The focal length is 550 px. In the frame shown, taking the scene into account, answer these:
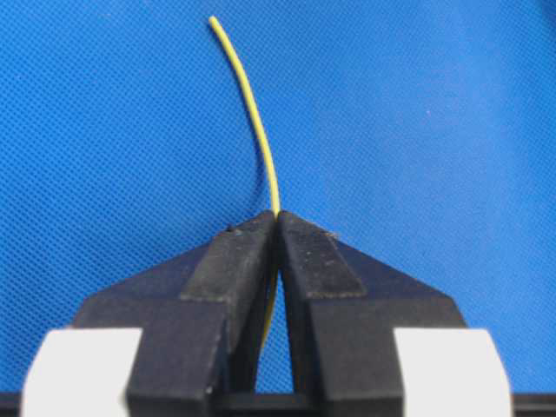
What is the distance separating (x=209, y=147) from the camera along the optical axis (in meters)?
0.147

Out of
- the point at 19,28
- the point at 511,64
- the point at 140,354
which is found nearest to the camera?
the point at 140,354

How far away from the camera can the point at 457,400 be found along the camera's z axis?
61mm

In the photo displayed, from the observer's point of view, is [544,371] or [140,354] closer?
[140,354]

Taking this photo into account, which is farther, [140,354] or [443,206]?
[443,206]

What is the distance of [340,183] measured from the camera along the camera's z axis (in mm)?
157

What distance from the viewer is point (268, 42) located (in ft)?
0.516

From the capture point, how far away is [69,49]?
0.141 meters

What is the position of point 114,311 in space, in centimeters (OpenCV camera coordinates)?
(-2.0, 1.4, 7.3)

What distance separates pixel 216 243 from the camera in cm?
11.4

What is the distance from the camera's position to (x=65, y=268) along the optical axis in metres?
0.132

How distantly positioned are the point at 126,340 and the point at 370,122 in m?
0.114

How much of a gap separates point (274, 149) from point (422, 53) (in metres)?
0.060

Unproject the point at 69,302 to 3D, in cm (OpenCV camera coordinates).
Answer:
(-4.9, 2.4, 13.6)

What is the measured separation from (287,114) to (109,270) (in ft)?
0.211

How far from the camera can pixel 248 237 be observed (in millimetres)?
121

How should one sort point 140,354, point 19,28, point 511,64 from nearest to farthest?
point 140,354 → point 19,28 → point 511,64

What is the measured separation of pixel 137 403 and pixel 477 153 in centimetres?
14.2

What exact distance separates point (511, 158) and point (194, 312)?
0.138m

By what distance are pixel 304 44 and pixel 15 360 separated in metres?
0.112

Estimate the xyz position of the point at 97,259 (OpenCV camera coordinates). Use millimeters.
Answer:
(-42, 13, 135)

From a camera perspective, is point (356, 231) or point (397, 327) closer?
point (397, 327)

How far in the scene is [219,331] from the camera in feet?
0.228
